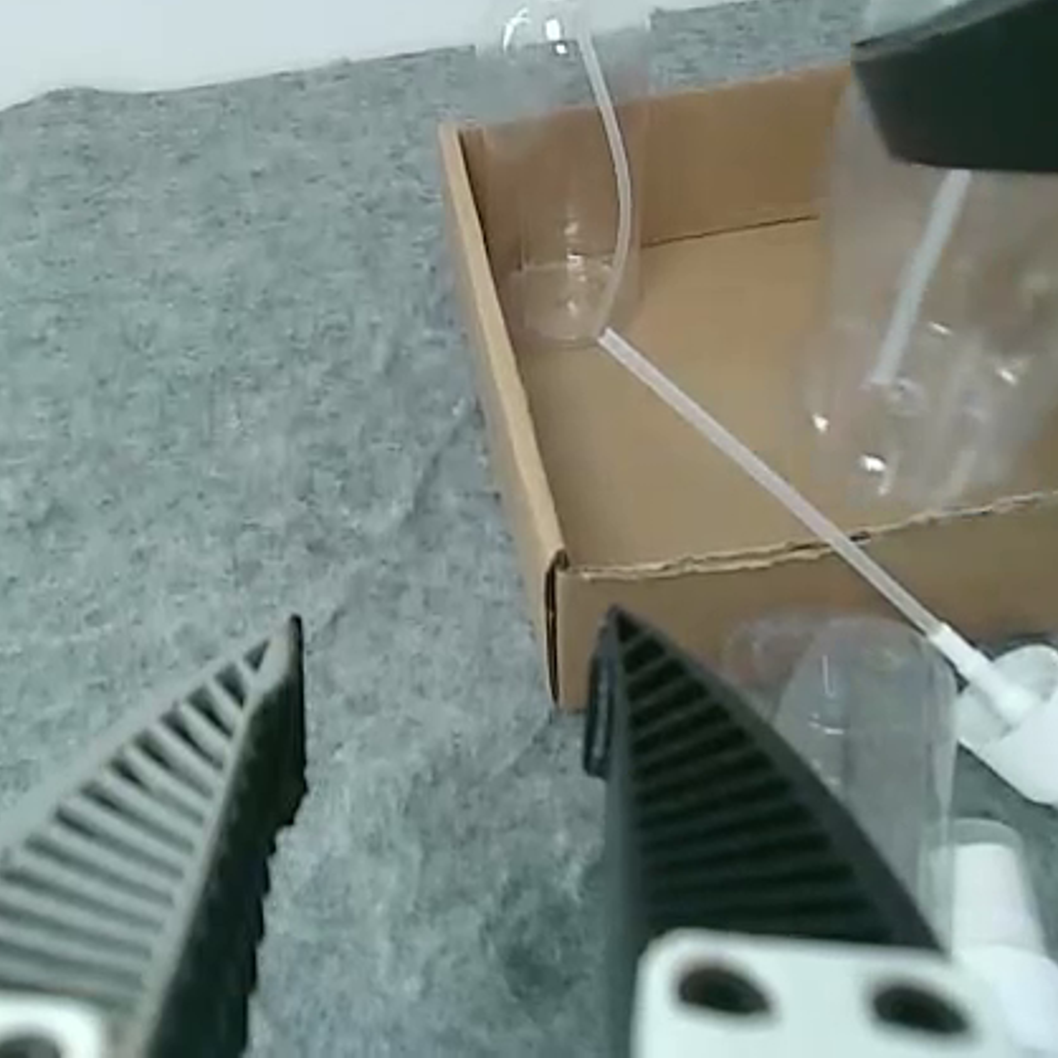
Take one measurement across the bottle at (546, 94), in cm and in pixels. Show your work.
Physical size: about 4.1 cm
Opposite edges: (482, 94), (646, 94)
Apparent size = 646 - 482 = 164 px
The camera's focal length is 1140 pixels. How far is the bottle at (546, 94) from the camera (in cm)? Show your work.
Depth = focal length * physical size / apparent size = 1140 * 4.1 / 164 = 28.5 cm
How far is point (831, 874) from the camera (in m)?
0.08
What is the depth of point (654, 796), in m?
0.09
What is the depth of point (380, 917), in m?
0.22
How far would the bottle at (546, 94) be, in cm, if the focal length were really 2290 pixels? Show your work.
Depth = focal length * physical size / apparent size = 2290 * 4.1 / 164 = 57.2 cm
